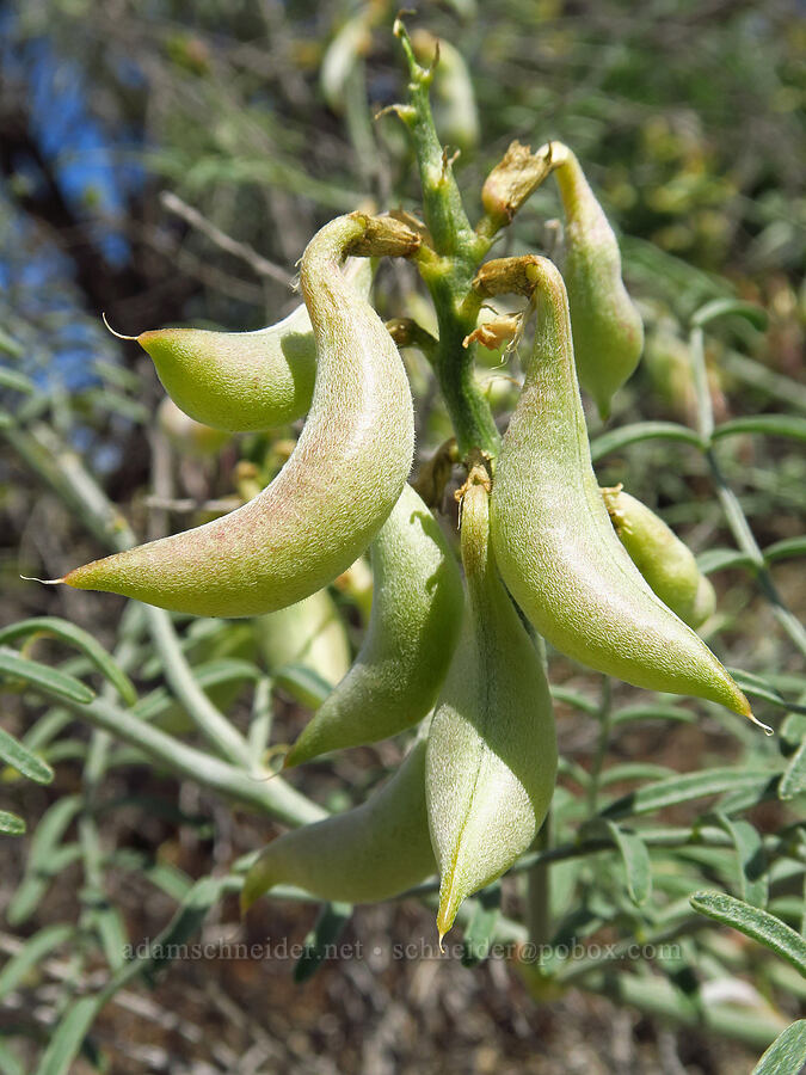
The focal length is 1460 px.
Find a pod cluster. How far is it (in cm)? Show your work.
Location: (420, 583)
Endpoints: (403, 225), (450, 923)
Size in pixels = sqrt((450 - 403)**2 + (923 - 225)**2) = 700 px
Real size ~ 4.9 cm
Depth = focal length * real size / size in pixels = 1460 * 4.9 / 700 = 10.2 cm
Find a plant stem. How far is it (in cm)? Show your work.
Location: (448, 266)
Endpoints: (398, 19), (477, 446)
Size in pixels = sqrt((477 - 398)**2 + (446 - 19)**2) = 434 px
Real size ~ 3.3 cm
Depth = focal length * real size / size in pixels = 1460 * 3.3 / 434 = 11.1 cm
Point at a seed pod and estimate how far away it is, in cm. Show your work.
Location: (486, 731)
Endpoints: (443, 932), (483, 484)
Size in pixels = sqrt((483 - 443)**2 + (932 - 484)**2) = 450 px
Real size ~ 3.2 cm
Depth = focal length * real size / size in pixels = 1460 * 3.2 / 450 = 10.4 cm
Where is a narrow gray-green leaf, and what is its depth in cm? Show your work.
Location: (685, 790)
Endpoints: (601, 811), (774, 773)
Size in pixels = sqrt((774 - 601)**2 + (811 - 773)**2) = 177 px
Real size ~ 1.6 cm
Depth = focal length * real size / size in pixels = 1460 * 1.6 / 177 = 13.2 cm
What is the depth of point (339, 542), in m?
0.098
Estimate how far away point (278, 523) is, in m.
0.096
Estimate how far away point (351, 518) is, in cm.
9.8
